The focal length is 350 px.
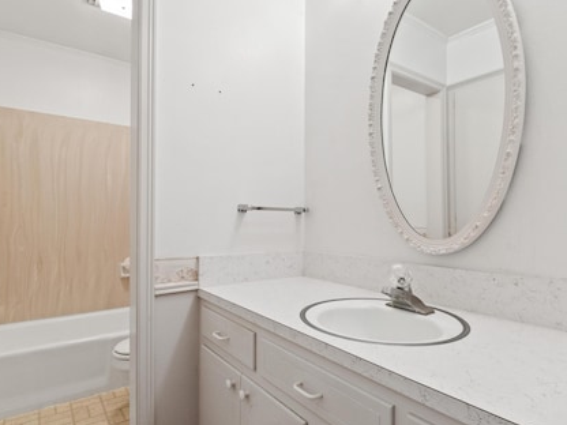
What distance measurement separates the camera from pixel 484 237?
1.11m

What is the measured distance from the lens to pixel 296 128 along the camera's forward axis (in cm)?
183

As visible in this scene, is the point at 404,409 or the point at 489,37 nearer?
the point at 404,409

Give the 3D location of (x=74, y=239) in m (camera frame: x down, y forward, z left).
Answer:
(0.21, 2.71, 1.63)

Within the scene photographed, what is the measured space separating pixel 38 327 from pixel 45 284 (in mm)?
312

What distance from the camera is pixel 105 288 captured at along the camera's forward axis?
2.81 m

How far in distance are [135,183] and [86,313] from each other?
189 centimetres

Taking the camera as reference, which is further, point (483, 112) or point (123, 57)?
point (123, 57)

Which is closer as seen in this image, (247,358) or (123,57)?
(247,358)

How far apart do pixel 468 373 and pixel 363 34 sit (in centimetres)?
140

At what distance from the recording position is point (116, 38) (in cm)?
264

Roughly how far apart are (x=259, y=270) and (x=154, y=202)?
0.57 metres

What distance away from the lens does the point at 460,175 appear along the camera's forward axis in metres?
1.18

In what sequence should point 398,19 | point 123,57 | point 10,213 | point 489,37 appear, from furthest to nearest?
point 123,57 > point 10,213 > point 398,19 > point 489,37

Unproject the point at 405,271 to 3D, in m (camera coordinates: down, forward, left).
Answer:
(0.20, 1.19, -0.42)

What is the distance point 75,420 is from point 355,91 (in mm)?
2302

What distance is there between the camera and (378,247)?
1.46 metres

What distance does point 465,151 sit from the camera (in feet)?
3.86

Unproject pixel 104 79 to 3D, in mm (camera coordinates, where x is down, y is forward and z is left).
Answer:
(-1096, 2913, 1483)

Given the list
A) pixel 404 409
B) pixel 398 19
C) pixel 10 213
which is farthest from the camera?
pixel 10 213

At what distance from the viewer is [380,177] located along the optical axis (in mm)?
1428

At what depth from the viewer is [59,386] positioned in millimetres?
2115

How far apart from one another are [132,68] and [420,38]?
113 centimetres
